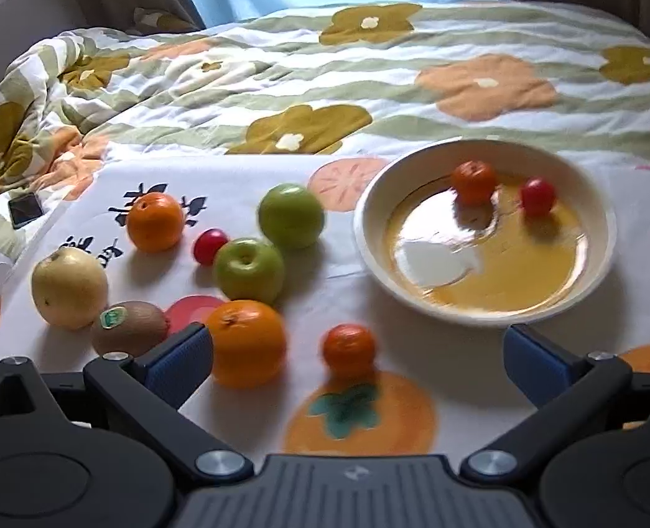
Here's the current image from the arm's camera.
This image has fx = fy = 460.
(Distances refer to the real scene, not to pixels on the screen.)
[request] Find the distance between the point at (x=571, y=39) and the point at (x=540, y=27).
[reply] Approximately 0.091 meters
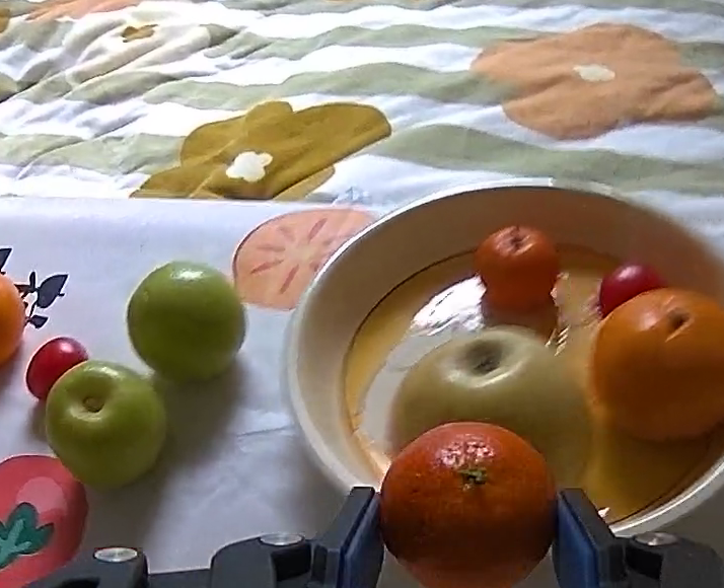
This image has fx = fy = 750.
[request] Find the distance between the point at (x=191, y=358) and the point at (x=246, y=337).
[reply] Approximately 0.043 meters
